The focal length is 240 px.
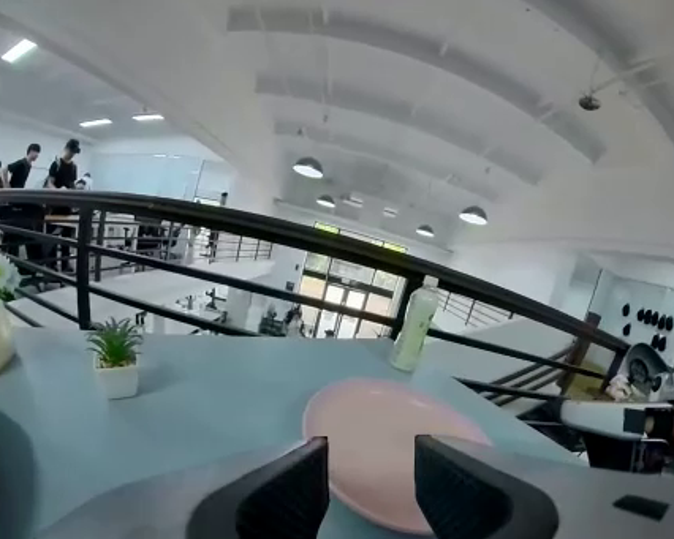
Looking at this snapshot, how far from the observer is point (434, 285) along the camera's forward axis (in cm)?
48.5

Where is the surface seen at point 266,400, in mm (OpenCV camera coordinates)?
(-99, 172, 285)

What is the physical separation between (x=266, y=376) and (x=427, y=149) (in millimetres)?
5158

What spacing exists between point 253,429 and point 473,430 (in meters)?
0.296

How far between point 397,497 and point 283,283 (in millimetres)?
7519

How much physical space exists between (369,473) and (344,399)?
113 millimetres

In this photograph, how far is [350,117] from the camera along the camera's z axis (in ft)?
14.118

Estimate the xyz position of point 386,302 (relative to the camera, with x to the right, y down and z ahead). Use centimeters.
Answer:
(153.1, 100.3, 719.5)

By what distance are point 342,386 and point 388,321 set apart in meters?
0.513

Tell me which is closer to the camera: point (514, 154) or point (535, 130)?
point (535, 130)

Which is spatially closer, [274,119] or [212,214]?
[212,214]

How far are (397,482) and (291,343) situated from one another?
0.358 metres

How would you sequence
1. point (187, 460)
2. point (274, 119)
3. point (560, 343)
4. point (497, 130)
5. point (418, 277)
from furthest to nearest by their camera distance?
point (274, 119) > point (497, 130) > point (560, 343) > point (418, 277) > point (187, 460)

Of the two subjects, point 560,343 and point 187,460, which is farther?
point 560,343

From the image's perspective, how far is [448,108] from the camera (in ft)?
10.897

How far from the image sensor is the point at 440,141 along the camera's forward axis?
4073 millimetres

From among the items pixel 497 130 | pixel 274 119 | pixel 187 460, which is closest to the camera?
pixel 187 460

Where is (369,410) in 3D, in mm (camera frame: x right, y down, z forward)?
(42, 195, 291)

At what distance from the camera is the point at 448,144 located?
13.295 ft

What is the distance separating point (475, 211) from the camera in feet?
12.745

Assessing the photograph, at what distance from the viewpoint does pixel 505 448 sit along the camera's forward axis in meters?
0.251

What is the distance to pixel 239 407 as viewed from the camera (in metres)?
0.259

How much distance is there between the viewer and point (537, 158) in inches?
129.16
